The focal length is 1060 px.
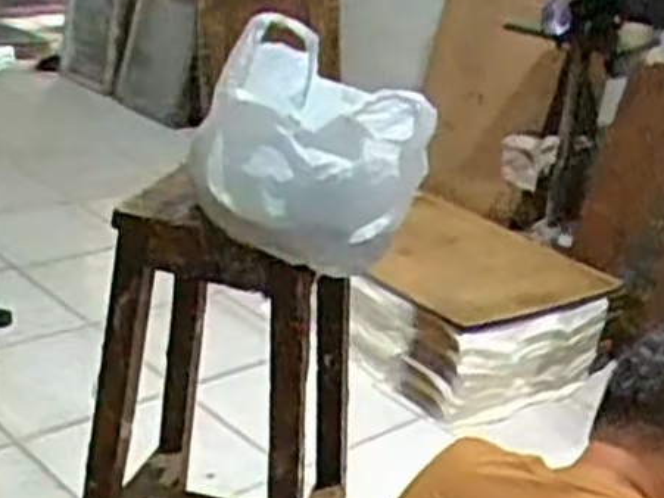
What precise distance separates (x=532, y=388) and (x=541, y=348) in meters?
0.110

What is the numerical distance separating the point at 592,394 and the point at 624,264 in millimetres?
368

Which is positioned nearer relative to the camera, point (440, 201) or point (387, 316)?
point (387, 316)

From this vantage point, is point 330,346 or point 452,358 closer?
point 330,346

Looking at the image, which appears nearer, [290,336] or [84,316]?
[290,336]

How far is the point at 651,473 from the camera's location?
1.235m

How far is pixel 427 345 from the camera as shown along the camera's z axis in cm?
245.2

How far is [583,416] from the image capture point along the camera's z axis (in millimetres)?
2792

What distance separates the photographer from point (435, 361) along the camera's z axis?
2.455 meters

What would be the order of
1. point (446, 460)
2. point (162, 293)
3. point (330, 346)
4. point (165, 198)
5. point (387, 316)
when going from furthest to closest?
point (387, 316), point (162, 293), point (330, 346), point (165, 198), point (446, 460)

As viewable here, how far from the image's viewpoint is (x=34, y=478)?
2165mm

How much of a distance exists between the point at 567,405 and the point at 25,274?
57.39 inches

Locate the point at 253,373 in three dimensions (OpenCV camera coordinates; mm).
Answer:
(-186, 297, 2541)

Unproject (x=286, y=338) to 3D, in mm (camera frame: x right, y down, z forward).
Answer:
(-66, 129, 1538)

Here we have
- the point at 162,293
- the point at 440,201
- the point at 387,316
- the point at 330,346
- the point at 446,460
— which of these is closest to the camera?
the point at 446,460

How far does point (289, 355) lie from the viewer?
1572 mm

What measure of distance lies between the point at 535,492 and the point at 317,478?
2.595 feet

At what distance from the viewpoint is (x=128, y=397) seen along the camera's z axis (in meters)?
1.583

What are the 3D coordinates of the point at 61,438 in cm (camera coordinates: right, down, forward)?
(-58.2, 40.7, 231.4)

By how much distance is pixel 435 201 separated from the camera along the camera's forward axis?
2.885 metres

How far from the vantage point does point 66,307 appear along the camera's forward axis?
2.775 meters

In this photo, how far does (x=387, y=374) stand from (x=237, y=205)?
136.7 centimetres

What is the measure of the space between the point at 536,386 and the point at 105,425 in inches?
52.51
